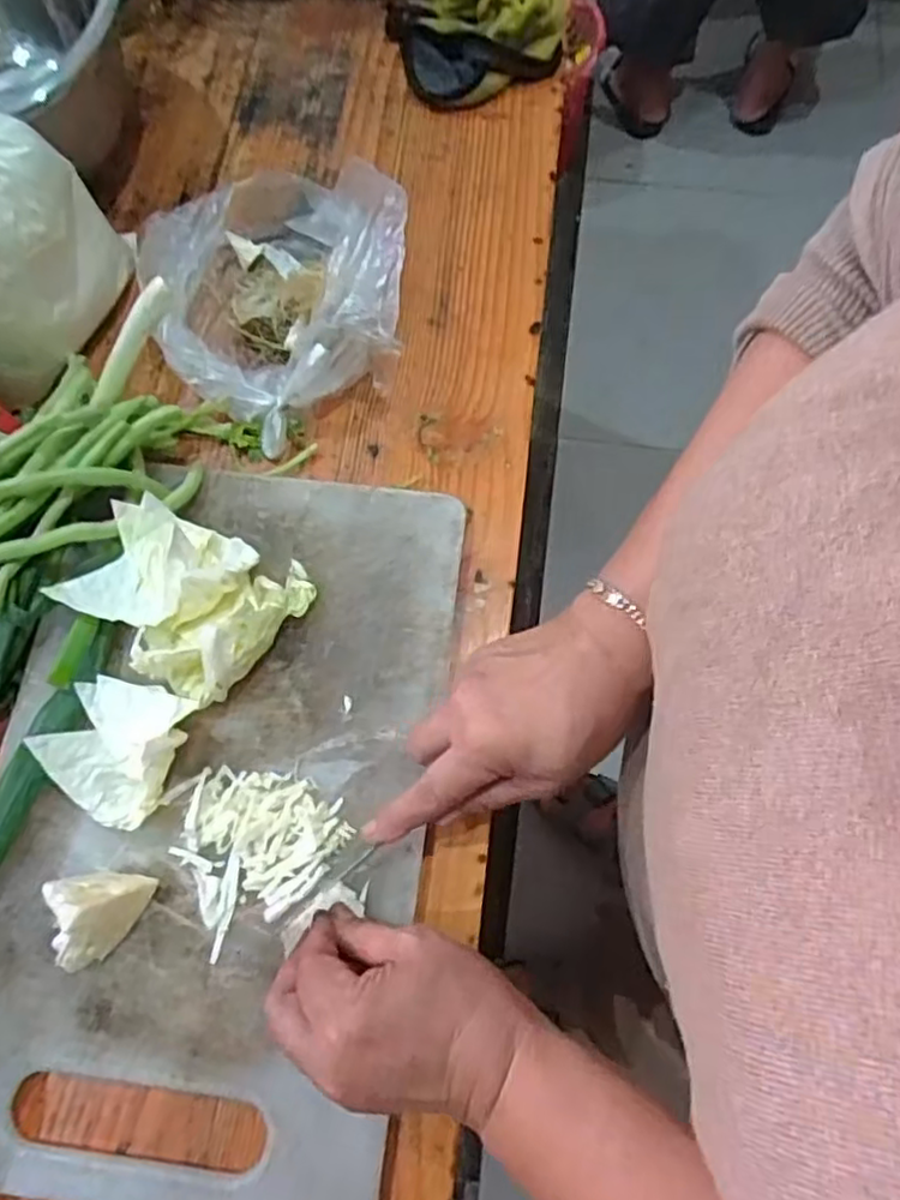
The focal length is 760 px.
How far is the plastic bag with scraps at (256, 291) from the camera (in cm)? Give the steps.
Edges: (271, 173), (271, 459)
Actual size: about 18.6 cm
Size in pixels = 459 - 173 = 286 px
Distance = focal length * actual size / size in pixels = 760 * 18.6 / 286 = 49.4 cm
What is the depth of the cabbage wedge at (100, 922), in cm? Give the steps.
Edges: (41, 888), (157, 887)
Actual size: about 6.0 cm
Size in pixels = sqrt((157 - 41)^2 + (888 - 887)^2) = 116 px
Distance = focal length * actual size / size in pixels = 760 * 6.0 / 116 = 39.3 cm
